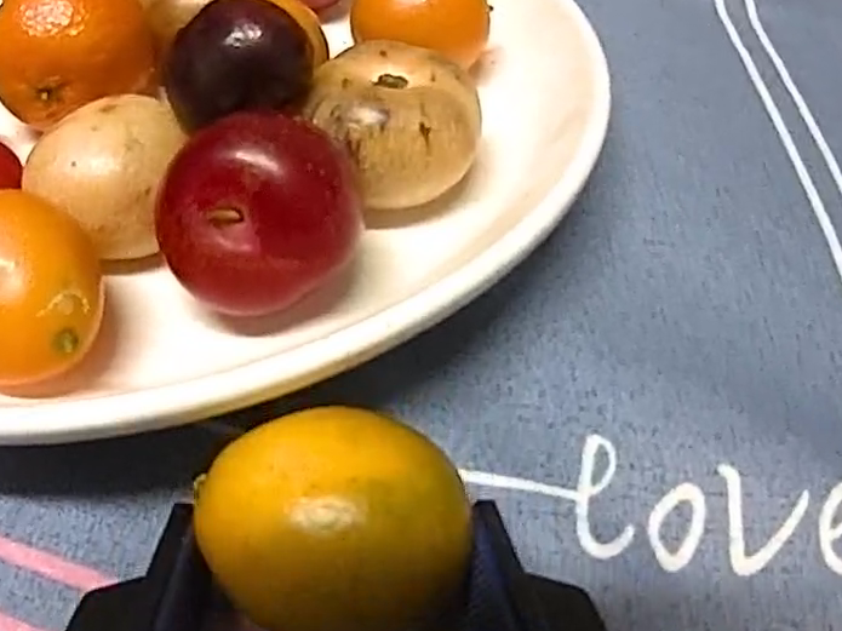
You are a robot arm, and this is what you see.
- Right or left: which way would the larger dark red fruit at [258, 208] need to move to be horizontally centred in the frame?
= right
- Direction in the image for moving the dark purple fruit at [244, 56] to the larger dark red fruit at [258, 208]? Answer up or down.
= down
- From this view, does the larger dark red fruit at [258, 208] appear wider than 7 centimeters? Yes or no?
= no
